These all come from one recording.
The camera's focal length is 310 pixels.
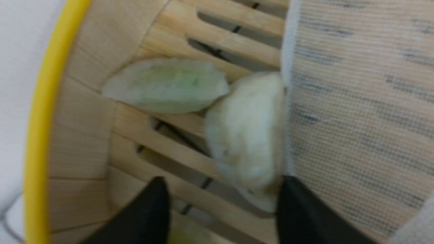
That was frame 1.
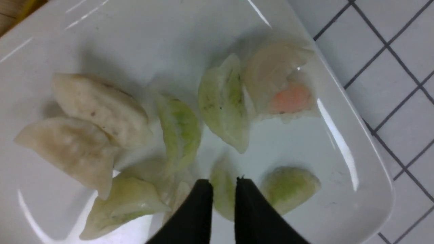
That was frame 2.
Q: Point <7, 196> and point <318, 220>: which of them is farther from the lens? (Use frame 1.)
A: point <7, 196>
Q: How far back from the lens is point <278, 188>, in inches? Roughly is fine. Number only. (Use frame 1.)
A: 5
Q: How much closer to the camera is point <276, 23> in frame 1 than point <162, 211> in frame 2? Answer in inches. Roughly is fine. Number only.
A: 2
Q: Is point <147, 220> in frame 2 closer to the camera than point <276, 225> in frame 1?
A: No
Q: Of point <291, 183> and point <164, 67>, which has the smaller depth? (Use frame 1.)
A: point <291, 183>
